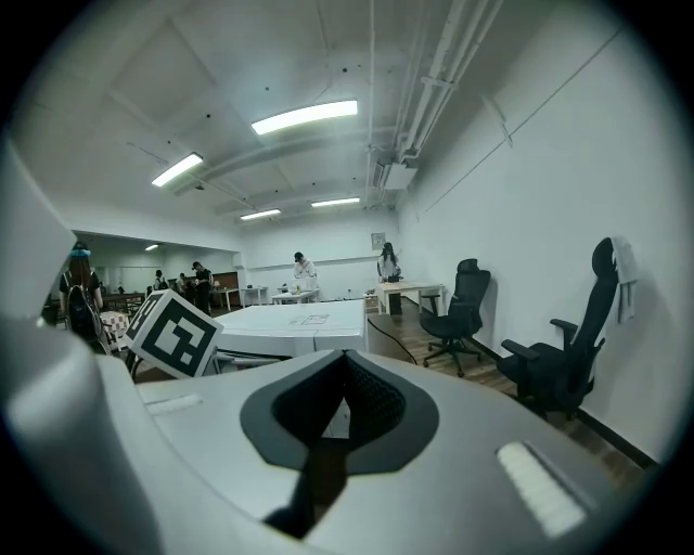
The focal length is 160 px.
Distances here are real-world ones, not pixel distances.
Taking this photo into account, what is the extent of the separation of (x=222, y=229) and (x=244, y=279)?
199.2cm

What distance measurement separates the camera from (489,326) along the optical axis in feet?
4.78

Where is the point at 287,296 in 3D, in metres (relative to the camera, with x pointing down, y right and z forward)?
(0.410, -1.037, 2.745)

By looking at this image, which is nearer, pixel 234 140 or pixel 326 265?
pixel 234 140

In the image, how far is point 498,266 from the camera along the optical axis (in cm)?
132.3

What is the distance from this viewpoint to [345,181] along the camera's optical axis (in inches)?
155.18

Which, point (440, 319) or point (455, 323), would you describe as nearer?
point (455, 323)

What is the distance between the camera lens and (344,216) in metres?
5.26

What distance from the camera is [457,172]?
175.7 centimetres

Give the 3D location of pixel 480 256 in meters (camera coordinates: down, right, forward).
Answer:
(-0.192, 1.541, 1.587)

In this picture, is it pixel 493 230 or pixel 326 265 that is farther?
pixel 326 265

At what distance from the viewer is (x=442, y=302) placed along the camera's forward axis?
257.4 centimetres

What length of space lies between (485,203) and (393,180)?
2.10 m

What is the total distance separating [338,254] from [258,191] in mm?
3053

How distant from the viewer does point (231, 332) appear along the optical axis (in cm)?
29.8

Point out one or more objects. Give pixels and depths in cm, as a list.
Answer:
- microwave [298,318]: 37.9 cm

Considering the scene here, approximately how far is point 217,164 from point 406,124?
3.68 metres

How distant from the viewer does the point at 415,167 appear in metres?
2.56
